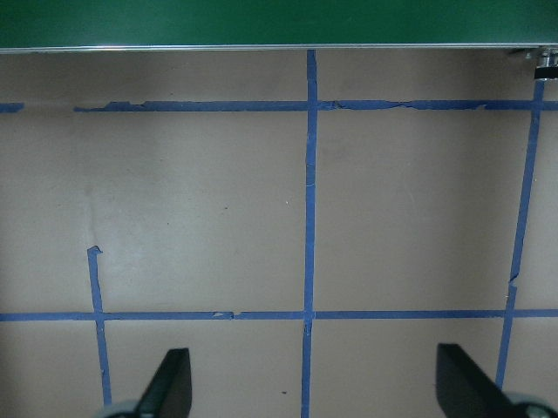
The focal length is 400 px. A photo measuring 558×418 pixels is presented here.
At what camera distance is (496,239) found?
466mm

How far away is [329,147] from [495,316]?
29.1 cm

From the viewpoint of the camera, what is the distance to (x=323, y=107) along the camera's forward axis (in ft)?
1.412

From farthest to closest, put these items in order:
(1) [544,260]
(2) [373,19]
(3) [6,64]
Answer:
(1) [544,260] > (3) [6,64] > (2) [373,19]

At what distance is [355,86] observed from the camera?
0.426 metres

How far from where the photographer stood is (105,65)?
16.47 inches

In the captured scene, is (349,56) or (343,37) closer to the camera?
(343,37)

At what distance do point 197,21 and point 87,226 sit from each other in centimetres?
26.1

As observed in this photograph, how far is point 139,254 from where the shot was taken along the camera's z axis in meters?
0.465

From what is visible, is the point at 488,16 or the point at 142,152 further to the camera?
the point at 142,152

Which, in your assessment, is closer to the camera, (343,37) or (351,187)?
(343,37)

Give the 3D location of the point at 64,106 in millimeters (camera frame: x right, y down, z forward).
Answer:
(-231, -108, 427)

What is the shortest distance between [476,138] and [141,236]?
38.8cm

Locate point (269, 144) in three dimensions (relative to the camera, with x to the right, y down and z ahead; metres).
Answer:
(-0.014, -0.070, 0.438)

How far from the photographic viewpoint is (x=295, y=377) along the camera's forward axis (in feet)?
1.653

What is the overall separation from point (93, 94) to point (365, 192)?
31.1cm

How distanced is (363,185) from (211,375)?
0.300m

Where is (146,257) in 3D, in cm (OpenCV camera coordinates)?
(-15.7, 5.7, 46.6)

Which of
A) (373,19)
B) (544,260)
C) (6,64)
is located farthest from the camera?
(544,260)

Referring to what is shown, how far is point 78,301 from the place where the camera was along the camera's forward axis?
478 mm

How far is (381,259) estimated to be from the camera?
1.542 feet

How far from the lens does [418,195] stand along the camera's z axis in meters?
0.453

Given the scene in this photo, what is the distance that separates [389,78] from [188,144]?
225 mm
